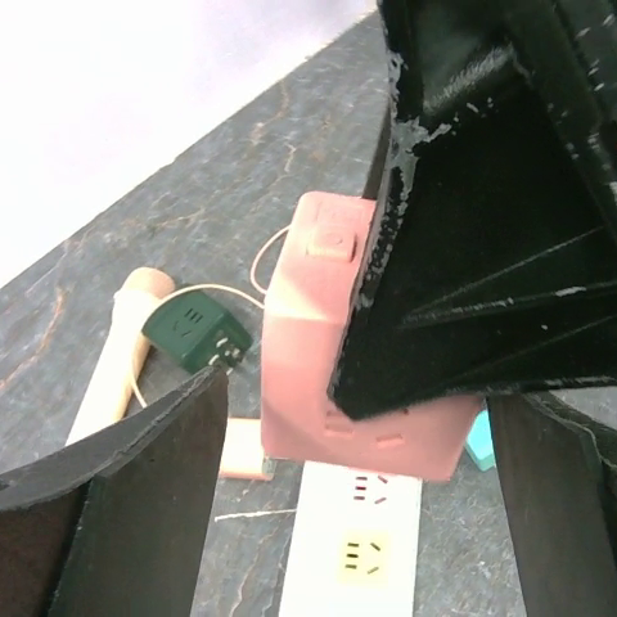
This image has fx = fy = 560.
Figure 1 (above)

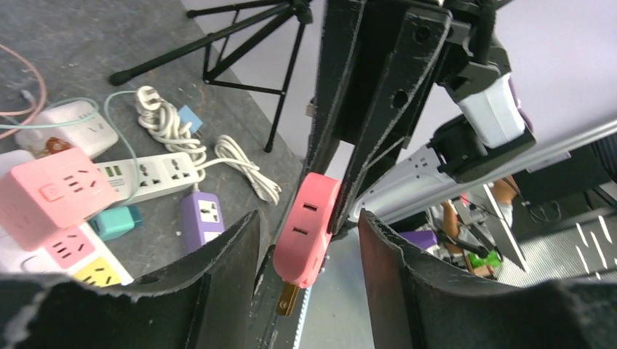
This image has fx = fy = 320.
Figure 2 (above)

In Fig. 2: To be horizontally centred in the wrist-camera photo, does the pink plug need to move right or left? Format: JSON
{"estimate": "right"}
